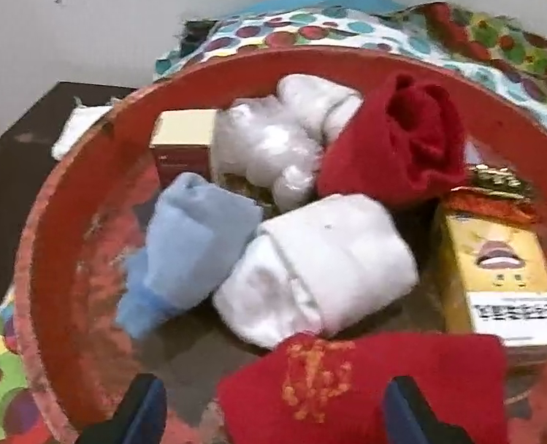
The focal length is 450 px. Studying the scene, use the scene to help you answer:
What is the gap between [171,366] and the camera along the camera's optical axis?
0.192m

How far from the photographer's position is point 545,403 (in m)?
0.174

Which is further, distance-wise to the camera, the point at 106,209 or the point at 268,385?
the point at 106,209

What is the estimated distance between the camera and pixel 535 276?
0.614ft

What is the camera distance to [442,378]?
13.5 centimetres

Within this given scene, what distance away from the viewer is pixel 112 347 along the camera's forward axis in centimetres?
19.7

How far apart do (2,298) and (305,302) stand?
0.359 m

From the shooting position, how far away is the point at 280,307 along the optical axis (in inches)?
7.17

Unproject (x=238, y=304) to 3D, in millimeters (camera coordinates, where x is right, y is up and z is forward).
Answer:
(-15, -35, 186)

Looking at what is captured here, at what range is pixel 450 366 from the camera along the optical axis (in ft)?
0.450

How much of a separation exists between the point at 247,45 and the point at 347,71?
0.306ft

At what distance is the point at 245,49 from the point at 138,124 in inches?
5.08

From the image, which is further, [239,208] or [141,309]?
[239,208]

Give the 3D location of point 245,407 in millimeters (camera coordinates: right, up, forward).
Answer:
(-10, -64, 145)

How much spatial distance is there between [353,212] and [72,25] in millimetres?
587

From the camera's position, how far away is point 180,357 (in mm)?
195

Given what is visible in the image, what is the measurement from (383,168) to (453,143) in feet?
0.123

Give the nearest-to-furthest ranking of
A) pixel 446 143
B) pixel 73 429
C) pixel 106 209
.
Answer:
pixel 73 429, pixel 446 143, pixel 106 209

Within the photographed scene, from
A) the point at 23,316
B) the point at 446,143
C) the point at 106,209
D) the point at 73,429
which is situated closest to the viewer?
the point at 73,429

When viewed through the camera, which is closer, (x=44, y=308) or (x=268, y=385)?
(x=268, y=385)

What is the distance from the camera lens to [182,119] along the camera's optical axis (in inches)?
8.31

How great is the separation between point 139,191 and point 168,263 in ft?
0.362

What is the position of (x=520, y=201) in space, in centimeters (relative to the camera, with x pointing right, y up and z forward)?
(12.4, 1.2, 20.1)
